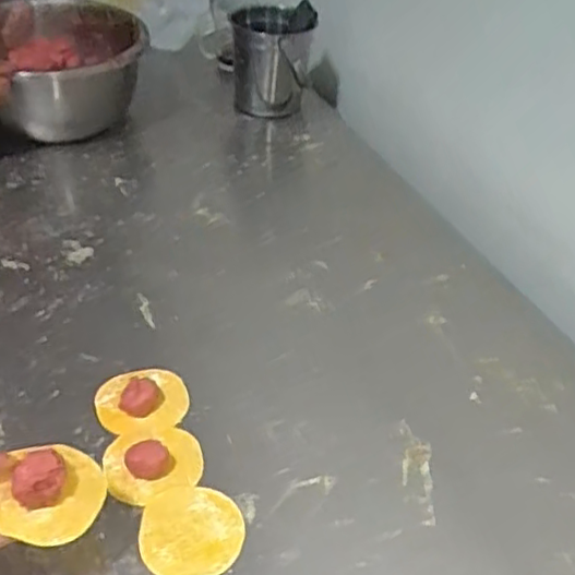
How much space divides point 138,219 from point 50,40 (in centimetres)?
21.9

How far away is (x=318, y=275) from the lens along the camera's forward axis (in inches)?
32.17

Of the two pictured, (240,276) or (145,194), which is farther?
(145,194)

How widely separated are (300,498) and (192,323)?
0.756 ft

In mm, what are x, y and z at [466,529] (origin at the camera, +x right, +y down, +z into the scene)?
(144, 195, 580)

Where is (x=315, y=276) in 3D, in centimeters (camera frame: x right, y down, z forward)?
(3.1, -1.2, 81.4)

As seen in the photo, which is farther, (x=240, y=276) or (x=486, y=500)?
(x=240, y=276)

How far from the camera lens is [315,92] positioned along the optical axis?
44.99 inches

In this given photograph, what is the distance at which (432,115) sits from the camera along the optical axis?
3.581ft

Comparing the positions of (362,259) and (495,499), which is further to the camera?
(362,259)

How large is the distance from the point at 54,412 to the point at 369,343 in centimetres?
31.1

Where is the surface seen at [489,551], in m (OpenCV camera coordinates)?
(0.159, 0.208, 0.566)

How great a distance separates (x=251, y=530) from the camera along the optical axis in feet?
1.85

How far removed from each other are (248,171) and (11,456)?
0.55 metres

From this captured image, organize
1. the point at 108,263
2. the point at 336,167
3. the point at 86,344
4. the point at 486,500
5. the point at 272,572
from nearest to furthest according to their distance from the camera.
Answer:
1. the point at 272,572
2. the point at 486,500
3. the point at 86,344
4. the point at 108,263
5. the point at 336,167

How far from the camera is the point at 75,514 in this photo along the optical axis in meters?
0.49

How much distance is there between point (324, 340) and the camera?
0.74m

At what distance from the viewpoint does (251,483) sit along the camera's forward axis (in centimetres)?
60.0

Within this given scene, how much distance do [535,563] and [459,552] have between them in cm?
5.9

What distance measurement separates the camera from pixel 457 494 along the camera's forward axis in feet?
1.98

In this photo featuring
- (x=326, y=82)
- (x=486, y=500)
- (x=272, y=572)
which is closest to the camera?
(x=272, y=572)

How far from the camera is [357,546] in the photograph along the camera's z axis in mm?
561

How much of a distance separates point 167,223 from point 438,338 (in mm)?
341
